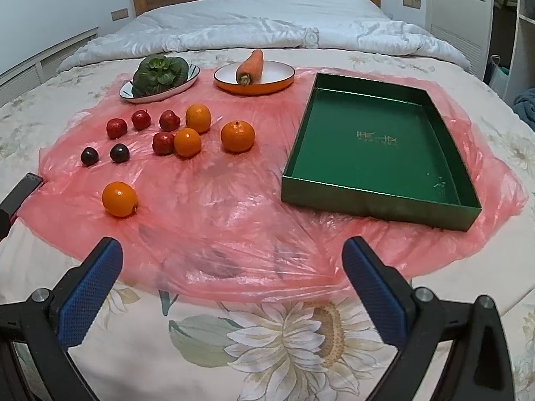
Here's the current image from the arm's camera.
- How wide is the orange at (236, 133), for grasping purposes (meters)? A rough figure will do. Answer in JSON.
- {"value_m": 0.04}
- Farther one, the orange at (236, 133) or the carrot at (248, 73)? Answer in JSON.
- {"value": "carrot"}
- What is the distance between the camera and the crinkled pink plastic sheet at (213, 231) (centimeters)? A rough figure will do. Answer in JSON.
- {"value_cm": 24}
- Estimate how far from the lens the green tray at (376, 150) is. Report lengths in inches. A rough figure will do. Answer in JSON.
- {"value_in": 12}
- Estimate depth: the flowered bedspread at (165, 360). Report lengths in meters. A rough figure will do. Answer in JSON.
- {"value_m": 0.15}
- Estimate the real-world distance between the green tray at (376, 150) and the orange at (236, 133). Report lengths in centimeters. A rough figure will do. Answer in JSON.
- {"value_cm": 19}
